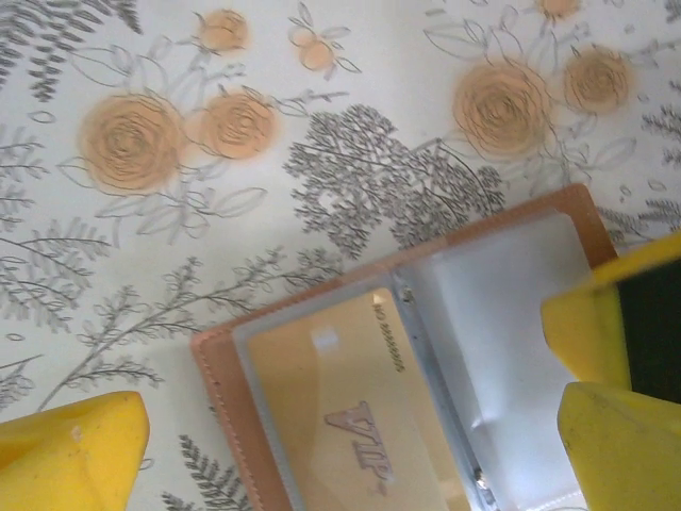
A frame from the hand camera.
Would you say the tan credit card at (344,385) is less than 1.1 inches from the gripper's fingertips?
no
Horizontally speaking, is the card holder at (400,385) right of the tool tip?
yes
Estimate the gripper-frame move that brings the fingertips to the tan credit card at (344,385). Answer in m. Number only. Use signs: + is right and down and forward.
-0.002, 0.034, 0.043
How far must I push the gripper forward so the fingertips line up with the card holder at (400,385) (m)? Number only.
0.042
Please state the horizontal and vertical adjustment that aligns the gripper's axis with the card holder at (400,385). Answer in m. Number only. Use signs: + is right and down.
0.018, 0.033
